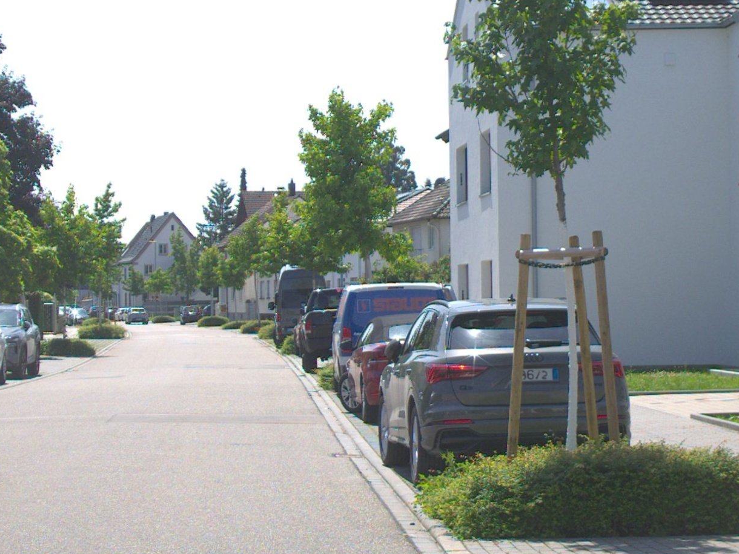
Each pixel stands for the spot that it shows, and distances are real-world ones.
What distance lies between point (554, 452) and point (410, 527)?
193cm

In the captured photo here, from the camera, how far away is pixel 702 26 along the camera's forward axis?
44346mm

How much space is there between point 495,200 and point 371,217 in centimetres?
922

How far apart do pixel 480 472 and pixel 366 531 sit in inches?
39.8

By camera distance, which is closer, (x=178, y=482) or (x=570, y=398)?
(x=570, y=398)

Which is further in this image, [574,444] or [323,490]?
[323,490]

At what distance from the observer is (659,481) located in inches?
533

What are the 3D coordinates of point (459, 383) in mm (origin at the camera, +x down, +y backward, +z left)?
(870, -17066, -740)

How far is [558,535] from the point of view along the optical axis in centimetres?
1349

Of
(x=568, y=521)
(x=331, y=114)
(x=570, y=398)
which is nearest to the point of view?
(x=568, y=521)

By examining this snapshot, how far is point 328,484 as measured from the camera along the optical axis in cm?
1865

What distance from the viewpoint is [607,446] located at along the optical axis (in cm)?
1531

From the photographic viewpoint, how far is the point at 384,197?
1504 inches

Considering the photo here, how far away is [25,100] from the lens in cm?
7935

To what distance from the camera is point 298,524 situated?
49.3 ft

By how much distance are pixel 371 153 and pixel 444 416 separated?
72.4ft

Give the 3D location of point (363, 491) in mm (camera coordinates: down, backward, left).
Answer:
(1847, -17973, 48)

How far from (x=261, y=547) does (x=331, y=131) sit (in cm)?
2599

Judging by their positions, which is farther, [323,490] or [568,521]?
[323,490]

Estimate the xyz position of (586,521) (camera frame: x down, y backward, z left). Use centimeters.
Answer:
(158, -1352, -140)

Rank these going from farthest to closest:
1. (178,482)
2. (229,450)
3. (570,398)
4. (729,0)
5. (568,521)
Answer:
(729,0)
(229,450)
(178,482)
(570,398)
(568,521)

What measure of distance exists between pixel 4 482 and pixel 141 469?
7.03ft

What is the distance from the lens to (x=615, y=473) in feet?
44.8
